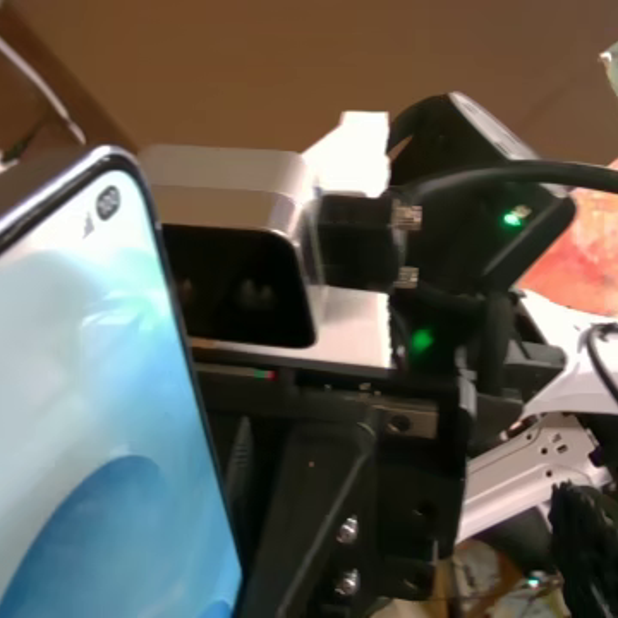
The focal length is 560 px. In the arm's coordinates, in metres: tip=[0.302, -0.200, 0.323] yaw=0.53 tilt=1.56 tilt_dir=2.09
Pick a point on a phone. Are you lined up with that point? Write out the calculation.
Phone: at (16, 495)
Going straight down, the gripper lands: left of the picture
Error right in the picture ≈ -0.047 m (measured in the arm's xy plane; from this camera angle, the point appears right of the landing spot)
Error up in the picture ≈ -0.033 m
Picture right, in the arm's axes = (cos(yaw), sin(yaw)) = (cos(0.53), sin(0.53)) = (0.863, 0.506)
Picture up, in the arm's axes = (-sin(yaw), cos(yaw)) = (-0.506, 0.863)
Move = error right * picture right + error up * picture up = -0.047 * (0.863, 0.506) + (-0.033) * (-0.506, 0.863) = (-0.024, -0.052) m
Target = tip + move = (0.302, -0.200) + (-0.024, -0.052) = (0.278, -0.252) m
Length of the move = sqrt((-0.024)^2 + (-0.052)^2) = 0.057 m
Lined up (within 0.02 m)? 0.057 >= 0.02, so no
